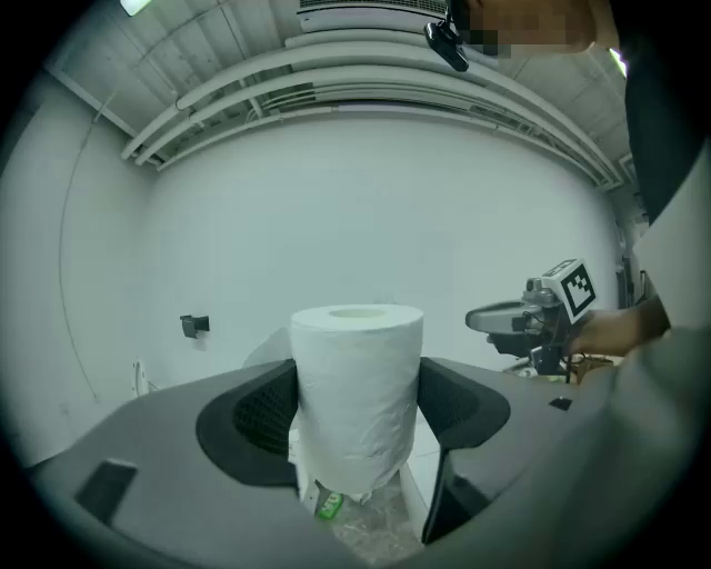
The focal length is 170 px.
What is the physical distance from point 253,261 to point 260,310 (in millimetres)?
291

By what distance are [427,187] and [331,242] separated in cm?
69.6

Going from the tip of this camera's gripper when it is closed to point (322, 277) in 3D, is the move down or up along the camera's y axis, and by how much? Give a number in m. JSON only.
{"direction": "up", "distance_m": 0.083}

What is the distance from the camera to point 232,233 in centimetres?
91.1

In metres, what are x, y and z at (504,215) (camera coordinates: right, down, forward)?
(1.050, -0.483, 0.918)

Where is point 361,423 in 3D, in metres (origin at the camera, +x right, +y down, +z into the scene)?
(0.002, 0.070, 0.069)

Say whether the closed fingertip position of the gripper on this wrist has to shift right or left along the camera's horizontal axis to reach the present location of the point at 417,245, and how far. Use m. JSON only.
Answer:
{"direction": "right", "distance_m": 0.326}

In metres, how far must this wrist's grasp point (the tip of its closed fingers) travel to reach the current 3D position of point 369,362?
0.051

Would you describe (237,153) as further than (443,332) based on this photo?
Yes

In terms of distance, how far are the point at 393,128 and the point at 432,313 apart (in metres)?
1.334

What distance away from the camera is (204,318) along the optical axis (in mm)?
861

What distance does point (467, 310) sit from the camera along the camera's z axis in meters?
0.866

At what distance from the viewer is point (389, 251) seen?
89.5 centimetres

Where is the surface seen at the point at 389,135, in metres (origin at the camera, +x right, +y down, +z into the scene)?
(0.229, -1.064, 0.964)

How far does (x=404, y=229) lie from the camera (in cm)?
90.5

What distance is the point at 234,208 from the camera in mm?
926

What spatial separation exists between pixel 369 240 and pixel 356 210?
7.76 inches

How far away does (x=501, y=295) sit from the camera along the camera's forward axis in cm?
87.1

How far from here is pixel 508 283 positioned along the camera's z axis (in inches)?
34.52

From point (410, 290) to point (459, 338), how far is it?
0.411 meters

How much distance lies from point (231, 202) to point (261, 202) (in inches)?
10.11

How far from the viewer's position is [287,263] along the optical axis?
893mm

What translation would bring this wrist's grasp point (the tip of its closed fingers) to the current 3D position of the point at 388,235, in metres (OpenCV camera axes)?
(0.163, -0.319, 0.793)
